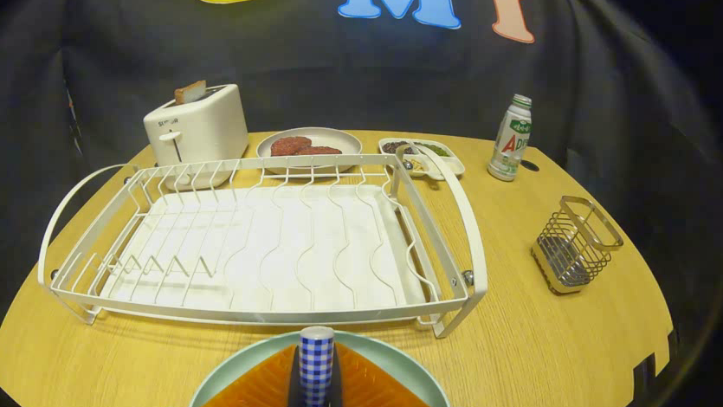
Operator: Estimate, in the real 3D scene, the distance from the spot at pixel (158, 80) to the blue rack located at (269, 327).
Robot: not in this picture
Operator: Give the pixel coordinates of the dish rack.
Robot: (269, 242)
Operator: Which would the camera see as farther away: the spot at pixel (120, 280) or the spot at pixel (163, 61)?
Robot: the spot at pixel (163, 61)
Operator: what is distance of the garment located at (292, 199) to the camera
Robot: no garment visible
